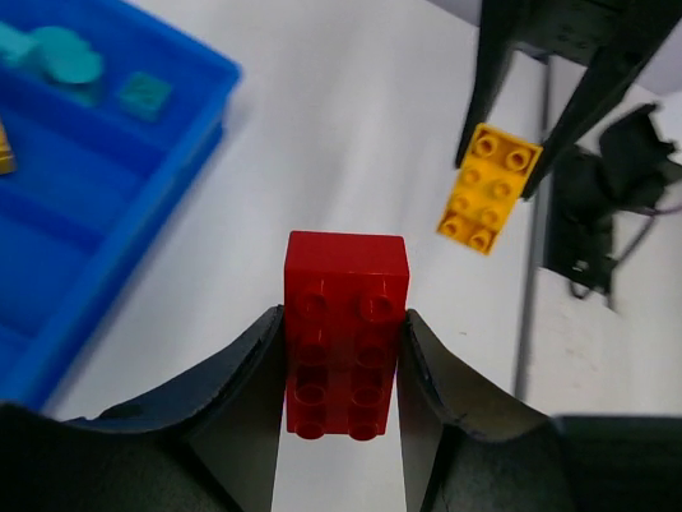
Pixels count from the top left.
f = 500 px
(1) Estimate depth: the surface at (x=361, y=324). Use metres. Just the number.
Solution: 0.133
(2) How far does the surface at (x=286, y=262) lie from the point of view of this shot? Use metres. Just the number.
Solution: 0.129
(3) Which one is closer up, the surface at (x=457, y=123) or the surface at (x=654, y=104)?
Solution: surface at (x=654, y=104)
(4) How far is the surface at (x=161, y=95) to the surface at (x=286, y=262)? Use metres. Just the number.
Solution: 0.376
